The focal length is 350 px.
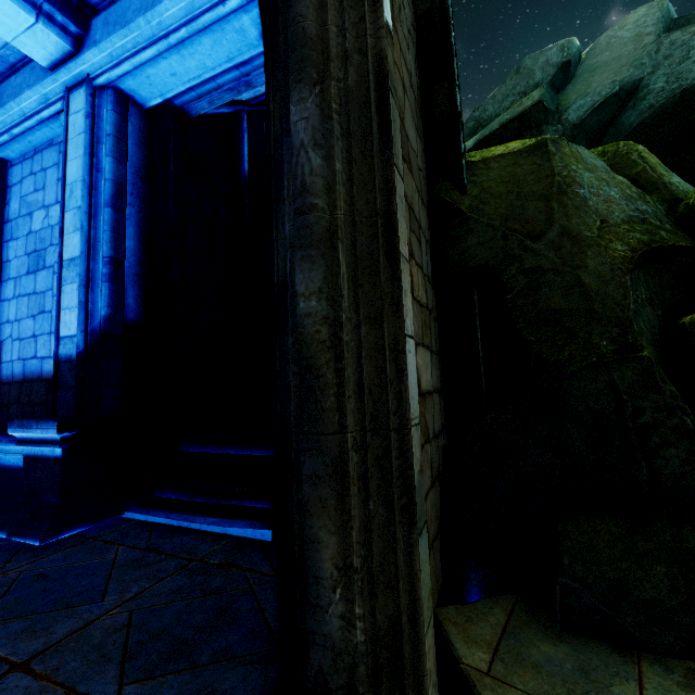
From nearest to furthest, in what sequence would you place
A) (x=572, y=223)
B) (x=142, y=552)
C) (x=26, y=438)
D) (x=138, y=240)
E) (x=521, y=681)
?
(x=521, y=681) → (x=572, y=223) → (x=142, y=552) → (x=26, y=438) → (x=138, y=240)

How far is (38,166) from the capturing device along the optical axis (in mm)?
5621

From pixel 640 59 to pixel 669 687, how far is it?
14.8 meters

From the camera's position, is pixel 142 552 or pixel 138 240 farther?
pixel 138 240

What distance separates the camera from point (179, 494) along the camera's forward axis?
425 centimetres

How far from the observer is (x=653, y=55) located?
32.3ft

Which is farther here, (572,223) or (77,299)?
(77,299)

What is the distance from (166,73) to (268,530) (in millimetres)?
5637

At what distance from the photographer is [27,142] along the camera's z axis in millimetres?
5586

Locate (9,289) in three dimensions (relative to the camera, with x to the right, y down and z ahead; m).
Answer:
(-5.52, -0.95, 5.67)

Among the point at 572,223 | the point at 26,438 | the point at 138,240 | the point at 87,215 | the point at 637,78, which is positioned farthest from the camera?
the point at 637,78

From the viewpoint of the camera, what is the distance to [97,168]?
14.8 ft

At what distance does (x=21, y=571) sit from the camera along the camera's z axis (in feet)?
9.59

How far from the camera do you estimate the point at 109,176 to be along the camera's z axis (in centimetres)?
454

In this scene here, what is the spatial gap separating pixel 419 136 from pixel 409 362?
8.43 feet

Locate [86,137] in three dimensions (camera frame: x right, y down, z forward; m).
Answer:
(-3.36, -2.70, 4.47)

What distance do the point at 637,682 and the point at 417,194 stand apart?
3096mm

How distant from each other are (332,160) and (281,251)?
0.49 metres

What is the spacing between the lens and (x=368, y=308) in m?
1.54

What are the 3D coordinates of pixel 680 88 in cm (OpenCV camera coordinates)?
(896, -698, 936)

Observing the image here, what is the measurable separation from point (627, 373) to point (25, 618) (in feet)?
13.6

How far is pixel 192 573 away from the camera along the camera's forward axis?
2.76 meters
